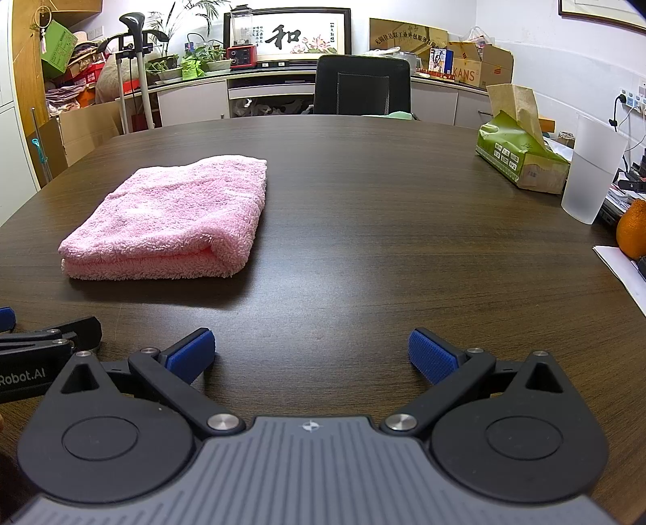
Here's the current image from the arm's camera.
1. Compare the spot at pixel (166, 402) with the spot at pixel (137, 451): which one is closer to the camera?
the spot at pixel (137, 451)
2. Give a pixel on the dark wooden desk, and its distance along the optical axis in m.
(362, 202), 0.271 metres
3. In three-dimensional space, how far apart are the spot at pixel (275, 164) and the spot at pixel (191, 367)?
roughly 0.289 metres
4. Where in the image do you see a green tissue box, and how far from the camera (in m)?
(521, 158), 0.302 metres
